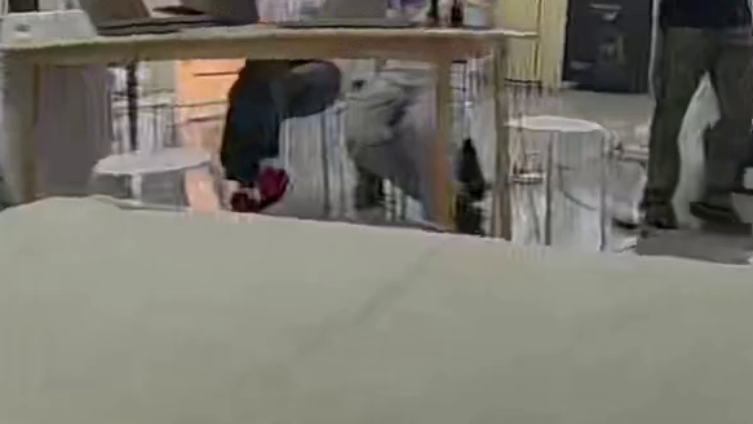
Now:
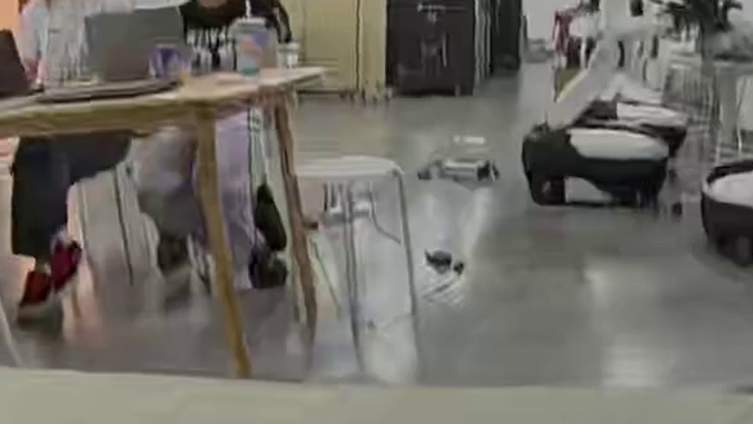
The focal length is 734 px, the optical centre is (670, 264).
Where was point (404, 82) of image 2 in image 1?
[581, 77]
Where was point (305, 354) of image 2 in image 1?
hidden
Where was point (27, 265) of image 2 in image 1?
[232, 187]
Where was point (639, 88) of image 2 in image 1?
out of view
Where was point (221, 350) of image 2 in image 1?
hidden
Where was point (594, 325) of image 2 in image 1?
out of view
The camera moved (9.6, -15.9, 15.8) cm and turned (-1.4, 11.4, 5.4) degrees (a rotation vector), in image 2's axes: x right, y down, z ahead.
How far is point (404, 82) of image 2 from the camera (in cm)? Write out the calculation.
Same point in image 1: (581, 77)
Lens distortion: too large to triangulate
Depth by eye: about 715.8 cm
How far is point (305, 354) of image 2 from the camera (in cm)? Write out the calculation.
Same point in image 1: hidden, so can't triangulate
Depth by eye: about 188.3 cm
